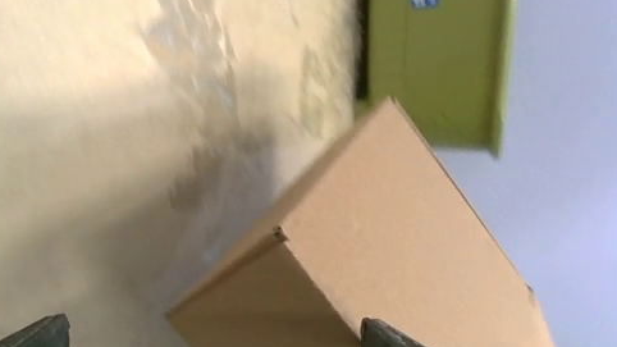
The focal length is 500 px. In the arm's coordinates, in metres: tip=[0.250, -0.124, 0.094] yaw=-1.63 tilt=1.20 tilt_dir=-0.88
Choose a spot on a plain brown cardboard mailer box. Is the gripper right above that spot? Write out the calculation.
Plain brown cardboard mailer box: at (375, 236)
Where the gripper would land: (6, 289)
Gap right in the image ≈ 0.082 m
Gap up in the image ≈ 0.019 m
Image right, in the arm's axes = (cos(yaw), sin(yaw)) = (cos(-1.63), sin(-1.63)) = (-0.059, -0.998)
Image up, in the arm's axes = (-sin(yaw), cos(yaw)) = (0.998, -0.059)
Move = gap right * image right + gap up * image up = 0.082 * (-0.059, -0.998) + 0.019 * (0.998, -0.059) = (0.014, -0.083) m
Goal = tip + move = (0.250, -0.124) + (0.014, -0.083) = (0.264, -0.207) m
Distance to move = sqrt(0.014^2 + (-0.083)^2) = 0.084 m
Lined up (within 0.02 m)? 0.084 >= 0.02, so no
